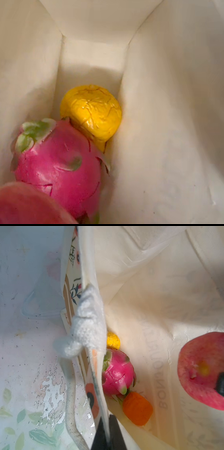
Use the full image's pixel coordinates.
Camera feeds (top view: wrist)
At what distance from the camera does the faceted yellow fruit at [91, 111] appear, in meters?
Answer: I'd say 0.249 m.
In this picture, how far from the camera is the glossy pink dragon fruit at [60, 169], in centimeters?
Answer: The depth is 21.7 cm.
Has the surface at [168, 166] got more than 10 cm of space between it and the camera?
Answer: Yes.
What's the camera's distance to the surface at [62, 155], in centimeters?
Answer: About 21.8 cm from the camera.
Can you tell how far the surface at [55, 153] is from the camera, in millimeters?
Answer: Somewhere near 216 mm.
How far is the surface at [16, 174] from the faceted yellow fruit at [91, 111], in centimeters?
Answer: Straight line: 8.5 cm.
